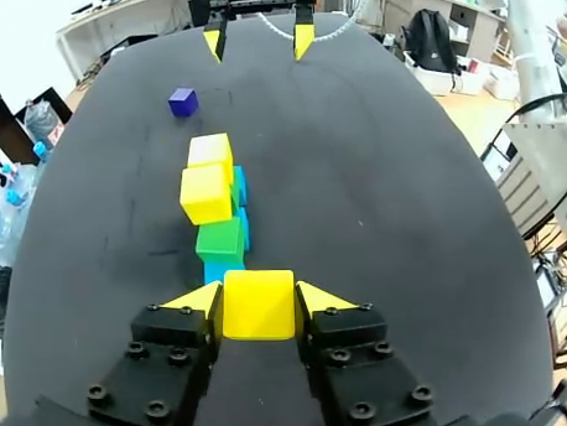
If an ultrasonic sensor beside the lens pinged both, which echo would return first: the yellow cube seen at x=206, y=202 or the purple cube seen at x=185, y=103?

The yellow cube

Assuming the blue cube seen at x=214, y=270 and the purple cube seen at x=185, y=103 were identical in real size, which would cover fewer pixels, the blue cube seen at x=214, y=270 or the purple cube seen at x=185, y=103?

The purple cube

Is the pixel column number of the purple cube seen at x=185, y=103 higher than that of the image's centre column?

No

